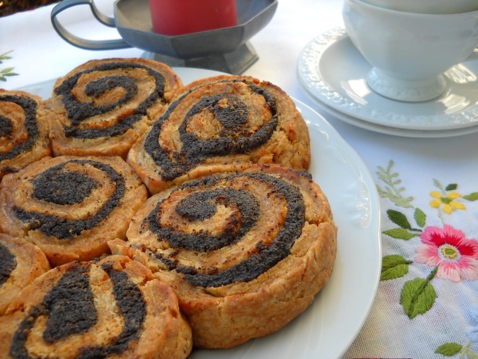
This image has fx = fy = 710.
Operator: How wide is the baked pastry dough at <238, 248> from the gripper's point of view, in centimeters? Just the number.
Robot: 8.2
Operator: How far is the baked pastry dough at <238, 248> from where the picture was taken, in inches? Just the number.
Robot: 10.1
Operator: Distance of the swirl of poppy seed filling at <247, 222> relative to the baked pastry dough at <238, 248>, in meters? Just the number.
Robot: 0.012
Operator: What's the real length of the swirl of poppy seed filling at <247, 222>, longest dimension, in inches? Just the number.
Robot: 2.2
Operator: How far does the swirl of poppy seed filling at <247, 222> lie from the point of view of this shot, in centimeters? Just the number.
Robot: 26.5
